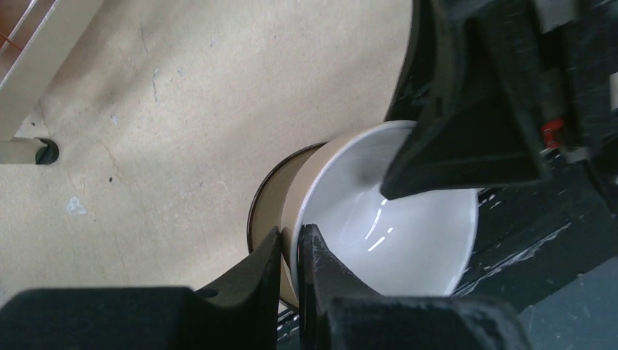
- What's the depth of the point at (374, 136) in this frame? [cm]
- 15.5 centimetres
- Straight-line distance, the point at (205, 257) to the point at (311, 118)? [cm]
- 15.8 centimetres
- How far off is the point at (311, 118) from whoever took this picture? [cm]
- 27.8 centimetres
- Estimate the distance from the camera to the point at (339, 281). [cm]
- 8.3 centimetres
- Between the point at (107, 192) and the point at (554, 130), what's closest to the camera?
- The point at (554, 130)
- Estimate the distance from the camera to the point at (96, 265). [cm]
- 27.8 centimetres
